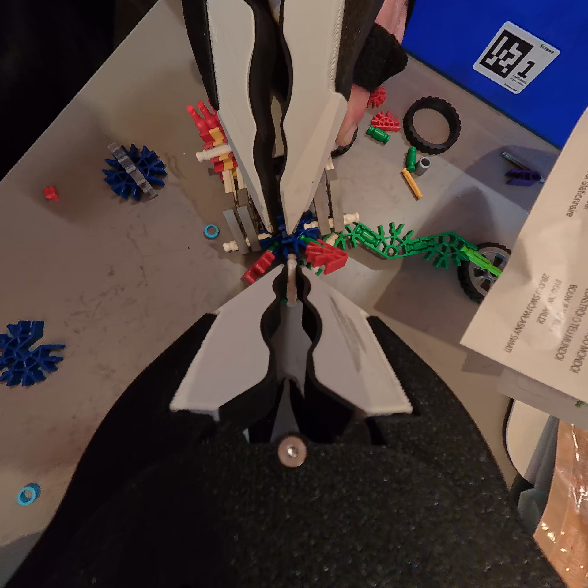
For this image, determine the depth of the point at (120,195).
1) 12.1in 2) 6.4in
2)
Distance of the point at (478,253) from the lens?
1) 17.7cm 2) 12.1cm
1)
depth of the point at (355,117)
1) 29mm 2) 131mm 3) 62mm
2)
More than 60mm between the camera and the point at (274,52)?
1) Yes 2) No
1)
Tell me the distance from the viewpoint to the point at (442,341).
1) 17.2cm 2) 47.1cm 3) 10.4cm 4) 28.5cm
1)
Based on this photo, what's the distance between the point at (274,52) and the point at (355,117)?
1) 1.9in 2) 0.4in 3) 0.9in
1)
